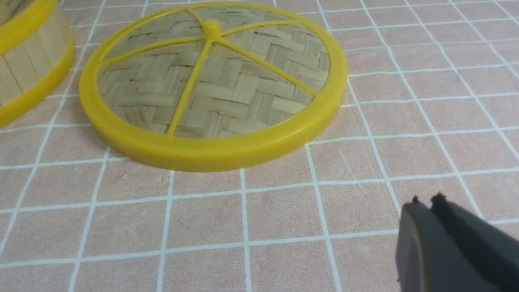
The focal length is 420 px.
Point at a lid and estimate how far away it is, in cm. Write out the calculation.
Location: (206, 77)
Opposite edges: (80, 96), (346, 76)
Apparent span = √((346 - 80)² + (96 - 76)²) = 267 px
Physical span ≈ 21.0 cm
Depth = focal length × physical span / apparent span = 420 × 21.0 / 267 = 33.0 cm
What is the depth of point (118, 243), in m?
0.25
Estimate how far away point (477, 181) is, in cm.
27.9
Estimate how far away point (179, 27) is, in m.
0.38
